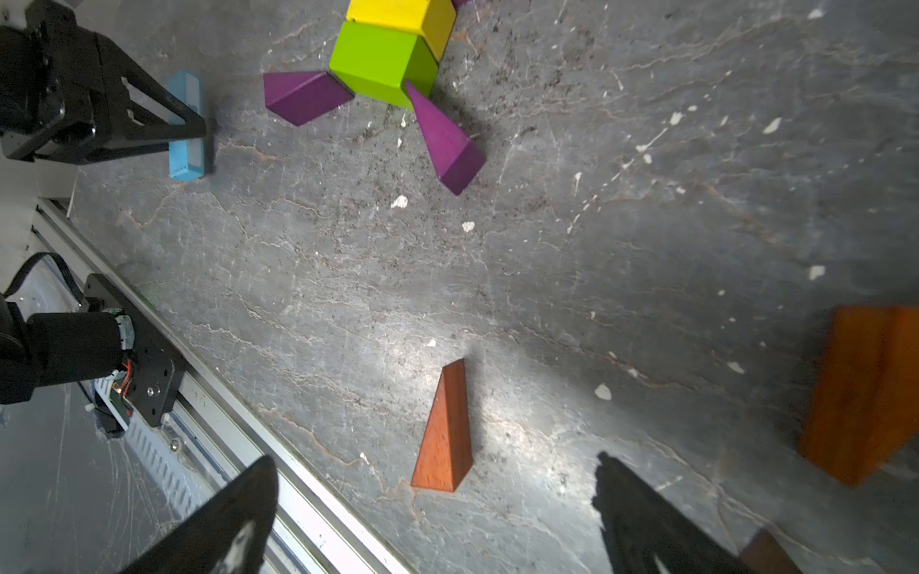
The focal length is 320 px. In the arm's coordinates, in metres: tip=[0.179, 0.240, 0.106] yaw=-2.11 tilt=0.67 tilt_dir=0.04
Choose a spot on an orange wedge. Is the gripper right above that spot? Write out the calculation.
Orange wedge: at (448, 426)
Going straight down, the gripper lands at: (512, 397)
Error right in the picture ≈ -0.027 m
Error up in the picture ≈ -0.010 m
Picture right, in the arm's axes = (cos(yaw), sin(yaw)) = (cos(-2.11), sin(-2.11)) = (-0.513, -0.858)
Picture up, in the arm's axes = (-sin(yaw), cos(yaw)) = (0.858, -0.513)
Move = error right × picture right + error up × picture up = -0.027 × (-0.513, -0.858) + (-0.010) × (0.858, -0.513) = (0.005, 0.028) m
Target = tip + move = (0.179, 0.240) + (0.005, 0.028) = (0.184, 0.268) m
Distance to move = √(0.005² + 0.028²) = 0.028 m
Lined up (within 0.02 m)? 0.028 ≥ 0.02, so no
